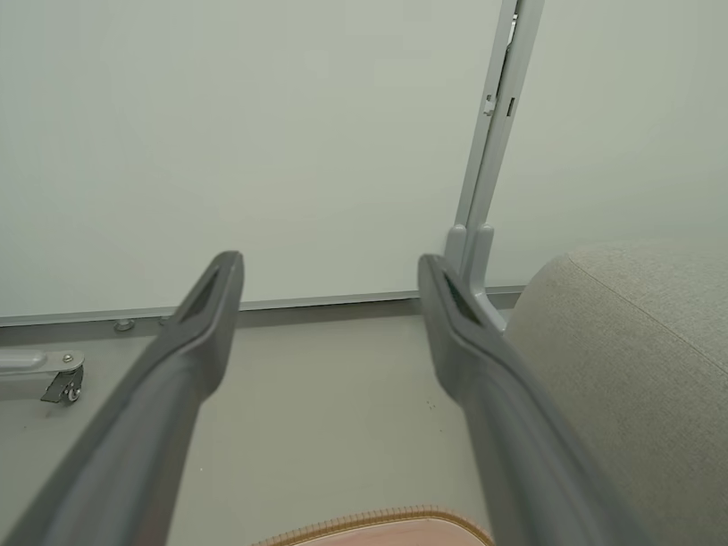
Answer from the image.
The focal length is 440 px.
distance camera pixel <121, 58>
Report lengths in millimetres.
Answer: 580
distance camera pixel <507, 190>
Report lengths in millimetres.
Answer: 921
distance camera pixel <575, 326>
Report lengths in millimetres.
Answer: 583
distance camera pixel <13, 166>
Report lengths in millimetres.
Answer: 599
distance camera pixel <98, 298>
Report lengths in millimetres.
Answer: 752
